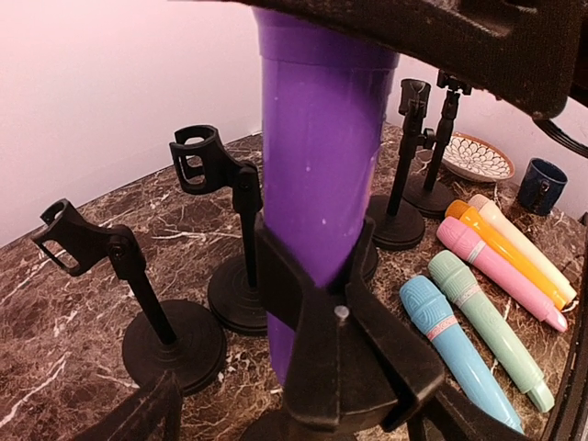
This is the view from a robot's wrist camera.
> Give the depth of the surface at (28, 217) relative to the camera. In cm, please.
43.2 cm
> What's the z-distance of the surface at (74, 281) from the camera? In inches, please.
13.9 in
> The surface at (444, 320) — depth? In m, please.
0.285 m
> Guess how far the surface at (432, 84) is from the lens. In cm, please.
69.9 cm
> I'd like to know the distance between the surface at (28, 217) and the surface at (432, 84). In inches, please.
37.2 in
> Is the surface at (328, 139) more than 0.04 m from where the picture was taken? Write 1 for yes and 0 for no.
1
